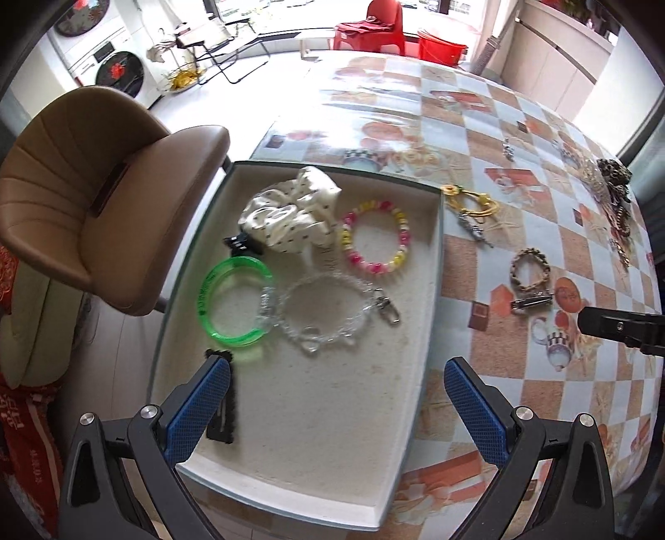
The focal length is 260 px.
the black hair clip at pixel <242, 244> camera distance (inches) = 8.5
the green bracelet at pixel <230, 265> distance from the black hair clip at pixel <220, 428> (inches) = 5.8
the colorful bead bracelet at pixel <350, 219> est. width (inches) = 2.4
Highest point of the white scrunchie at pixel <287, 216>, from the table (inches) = 2.1
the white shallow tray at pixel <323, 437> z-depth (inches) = 7.1
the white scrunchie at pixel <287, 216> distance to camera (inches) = 7.7
